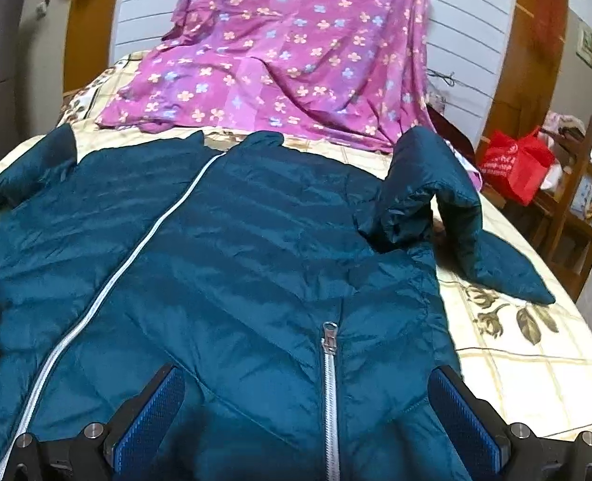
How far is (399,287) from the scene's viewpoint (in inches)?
9.29

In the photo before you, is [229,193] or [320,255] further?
[229,193]

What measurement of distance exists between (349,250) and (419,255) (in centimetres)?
7.7

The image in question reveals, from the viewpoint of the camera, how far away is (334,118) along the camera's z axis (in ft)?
3.131

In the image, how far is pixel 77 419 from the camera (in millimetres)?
103

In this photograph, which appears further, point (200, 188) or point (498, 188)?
point (498, 188)

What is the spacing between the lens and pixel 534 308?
28.8cm

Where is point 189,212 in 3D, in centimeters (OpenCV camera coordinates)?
(-11.6, -3.4, 30.4)

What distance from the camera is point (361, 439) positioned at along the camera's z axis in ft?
0.419

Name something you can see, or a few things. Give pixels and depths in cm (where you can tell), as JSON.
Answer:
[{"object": "cream floral bedsheet", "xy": [521, 342], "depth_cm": 23.0}, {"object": "wooden chair", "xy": [591, 204]}, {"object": "purple flowered cloth", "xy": [299, 54], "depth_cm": 88.9}, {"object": "red bag", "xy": [516, 162], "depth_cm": 86.1}]

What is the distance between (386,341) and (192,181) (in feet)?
1.047

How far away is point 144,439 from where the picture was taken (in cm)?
6.4

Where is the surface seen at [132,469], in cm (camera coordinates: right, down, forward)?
(-4.7, 6.1, 5.2)

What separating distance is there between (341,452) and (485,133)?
1424 millimetres

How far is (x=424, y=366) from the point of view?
0.170 m

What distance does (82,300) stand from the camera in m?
0.176

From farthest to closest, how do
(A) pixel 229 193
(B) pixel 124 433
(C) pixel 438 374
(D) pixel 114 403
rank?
(A) pixel 229 193 > (D) pixel 114 403 > (C) pixel 438 374 > (B) pixel 124 433

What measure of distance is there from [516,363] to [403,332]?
146 millimetres
